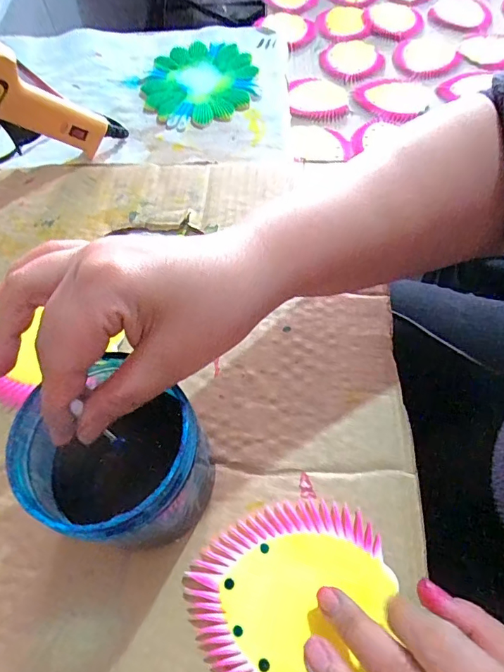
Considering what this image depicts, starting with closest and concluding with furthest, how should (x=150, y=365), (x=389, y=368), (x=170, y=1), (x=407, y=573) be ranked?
(x=150, y=365) < (x=407, y=573) < (x=389, y=368) < (x=170, y=1)

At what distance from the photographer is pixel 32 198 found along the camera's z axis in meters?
0.40

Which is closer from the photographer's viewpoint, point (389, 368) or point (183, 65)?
point (389, 368)

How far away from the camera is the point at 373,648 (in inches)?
7.44

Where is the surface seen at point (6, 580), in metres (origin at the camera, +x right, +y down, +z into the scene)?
(-0.136, 0.136, 0.248)

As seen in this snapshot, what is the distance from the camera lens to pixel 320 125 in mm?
627

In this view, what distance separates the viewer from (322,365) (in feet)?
0.98

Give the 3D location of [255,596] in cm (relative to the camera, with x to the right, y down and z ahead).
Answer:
(0.2, 13.5, 23.1)

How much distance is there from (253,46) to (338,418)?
0.44 metres

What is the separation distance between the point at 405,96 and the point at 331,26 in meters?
0.23

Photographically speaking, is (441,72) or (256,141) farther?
(441,72)

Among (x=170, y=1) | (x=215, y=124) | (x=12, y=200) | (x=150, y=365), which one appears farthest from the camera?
(x=170, y=1)

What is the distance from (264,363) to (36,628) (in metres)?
0.20

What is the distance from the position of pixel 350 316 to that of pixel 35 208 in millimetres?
286

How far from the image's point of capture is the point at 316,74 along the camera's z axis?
27.59 inches

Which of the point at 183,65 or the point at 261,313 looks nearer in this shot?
the point at 261,313

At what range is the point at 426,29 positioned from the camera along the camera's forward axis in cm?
76.0

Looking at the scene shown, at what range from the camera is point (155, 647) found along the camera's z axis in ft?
0.75

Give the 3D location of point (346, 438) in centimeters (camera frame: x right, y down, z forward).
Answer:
(5.8, 6.3, 27.6)

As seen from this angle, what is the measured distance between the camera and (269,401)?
0.29m

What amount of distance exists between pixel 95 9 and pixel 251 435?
1281 mm

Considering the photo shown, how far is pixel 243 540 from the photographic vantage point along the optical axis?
247mm

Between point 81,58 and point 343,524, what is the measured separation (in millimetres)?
540
